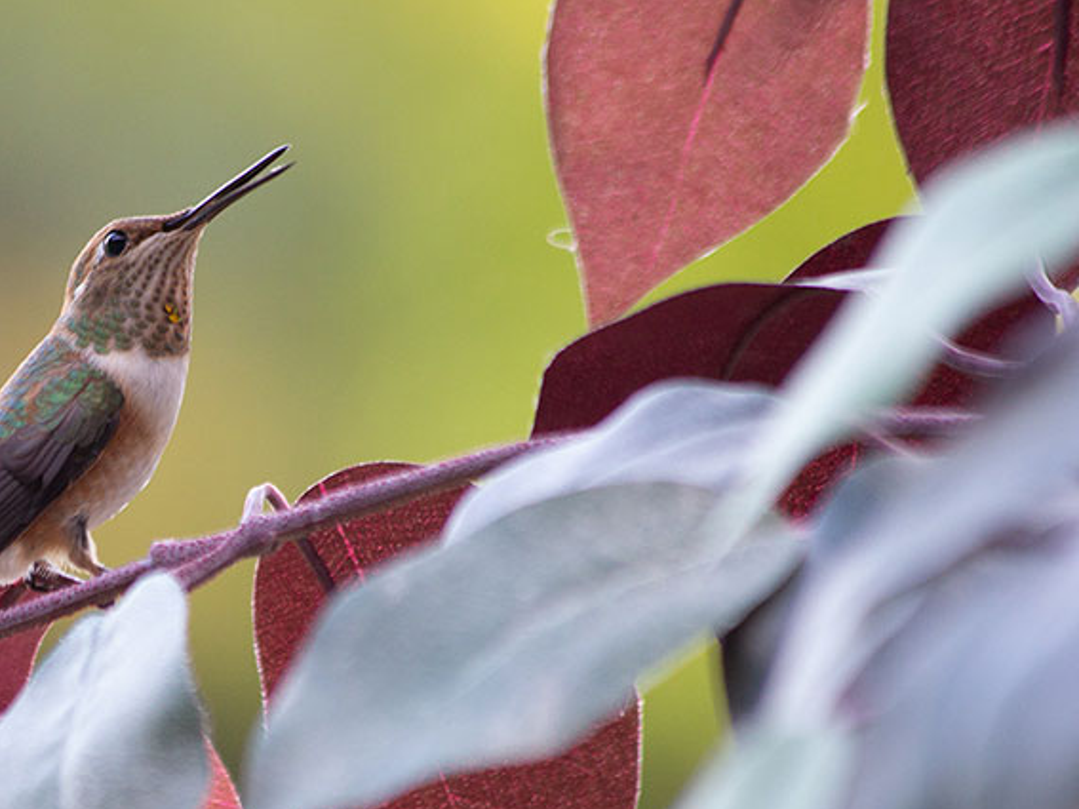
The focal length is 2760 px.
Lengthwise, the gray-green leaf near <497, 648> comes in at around 5 cm.
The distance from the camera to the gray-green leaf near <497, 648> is 26 cm.
